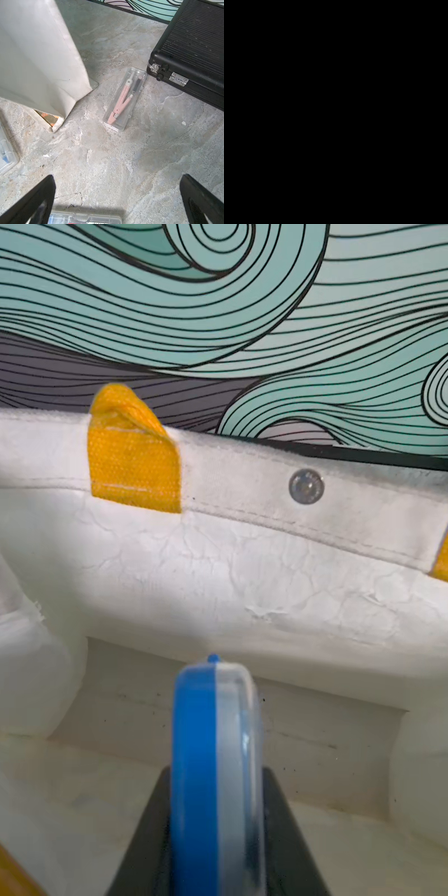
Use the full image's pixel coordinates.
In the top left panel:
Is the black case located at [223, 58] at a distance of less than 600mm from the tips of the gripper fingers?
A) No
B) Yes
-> B
